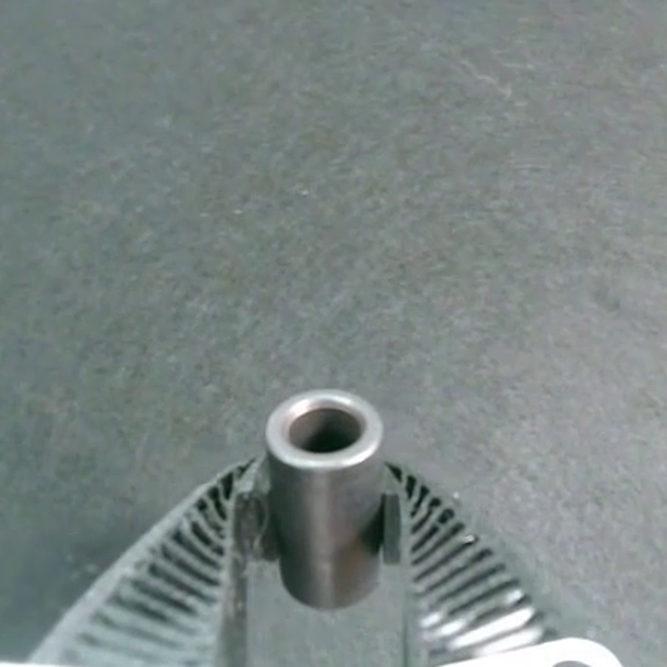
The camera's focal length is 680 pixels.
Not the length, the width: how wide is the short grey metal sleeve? Looks like 1.9 cm.
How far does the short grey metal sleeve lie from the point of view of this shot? Depth: 11.5 cm.
